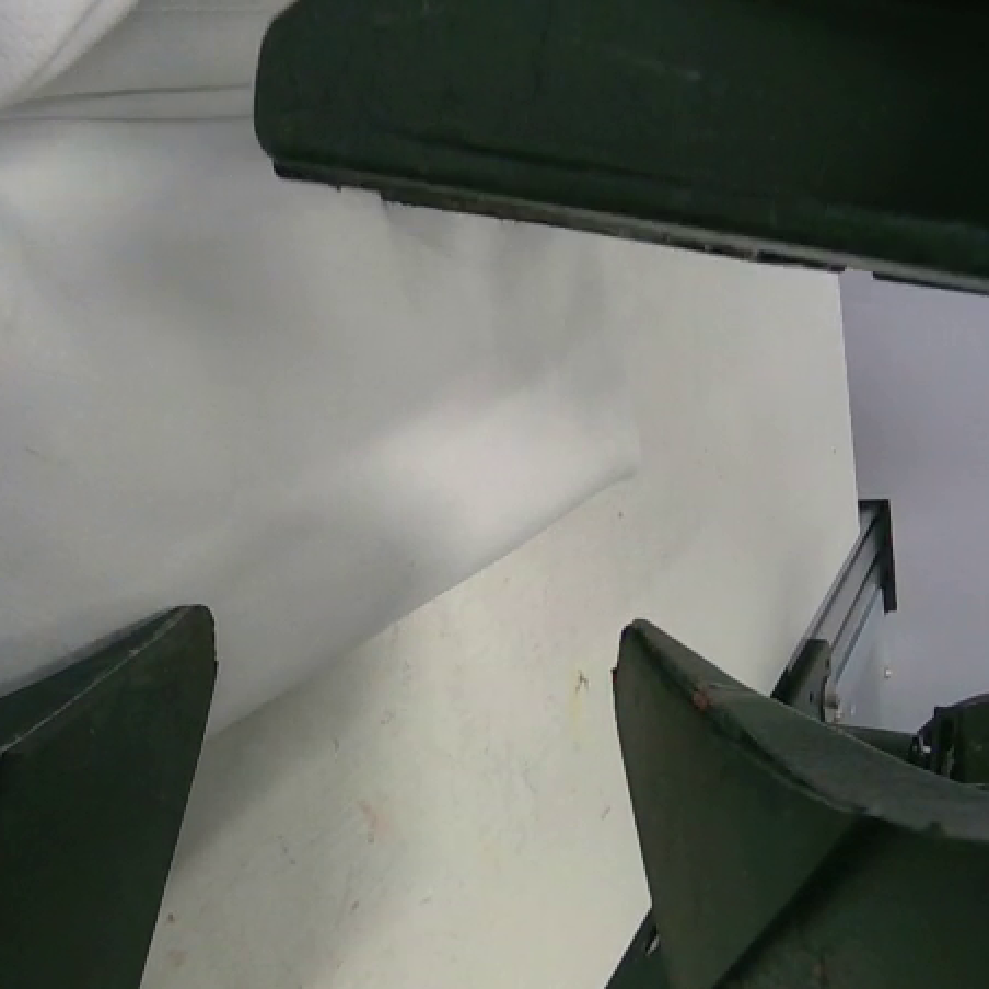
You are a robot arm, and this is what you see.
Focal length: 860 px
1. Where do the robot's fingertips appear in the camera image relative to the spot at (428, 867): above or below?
Above.
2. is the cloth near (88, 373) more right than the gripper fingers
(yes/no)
No.
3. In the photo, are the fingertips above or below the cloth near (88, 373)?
Below.
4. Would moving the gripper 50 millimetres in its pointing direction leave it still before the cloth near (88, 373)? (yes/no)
No.
